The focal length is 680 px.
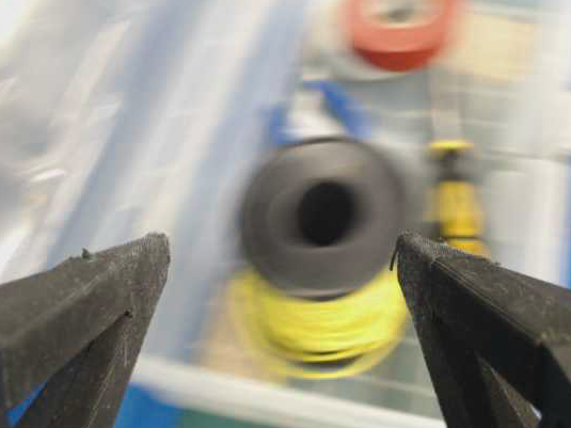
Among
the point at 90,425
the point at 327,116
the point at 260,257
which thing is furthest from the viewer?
the point at 327,116

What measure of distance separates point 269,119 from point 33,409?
31.2 cm

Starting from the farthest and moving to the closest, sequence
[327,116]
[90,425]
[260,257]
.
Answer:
[327,116] → [260,257] → [90,425]

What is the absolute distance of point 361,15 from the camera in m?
0.404

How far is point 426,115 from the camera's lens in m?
0.414

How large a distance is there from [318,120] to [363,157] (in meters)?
0.128

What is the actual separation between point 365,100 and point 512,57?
99 mm

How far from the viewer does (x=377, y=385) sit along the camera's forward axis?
33.6 cm

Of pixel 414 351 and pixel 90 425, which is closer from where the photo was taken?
pixel 90 425

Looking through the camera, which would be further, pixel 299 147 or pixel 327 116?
pixel 327 116

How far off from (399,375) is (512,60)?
0.219m

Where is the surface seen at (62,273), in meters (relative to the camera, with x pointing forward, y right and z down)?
(0.125, -0.041, 0.011)

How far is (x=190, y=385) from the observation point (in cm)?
28.0

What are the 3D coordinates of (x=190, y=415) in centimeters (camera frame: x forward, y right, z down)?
(34.6, -4.9, 10.4)

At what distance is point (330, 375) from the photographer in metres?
0.330

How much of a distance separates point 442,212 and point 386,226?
0.294 ft

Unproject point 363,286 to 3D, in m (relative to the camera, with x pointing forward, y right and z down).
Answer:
(0.263, 0.030, 0.028)

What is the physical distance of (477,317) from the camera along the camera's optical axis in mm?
114

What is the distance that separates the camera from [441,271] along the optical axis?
13.2cm

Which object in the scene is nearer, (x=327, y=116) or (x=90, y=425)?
(x=90, y=425)

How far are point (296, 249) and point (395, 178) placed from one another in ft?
0.171

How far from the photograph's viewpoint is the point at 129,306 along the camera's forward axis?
140 mm

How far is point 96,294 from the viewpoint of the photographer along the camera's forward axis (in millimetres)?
119
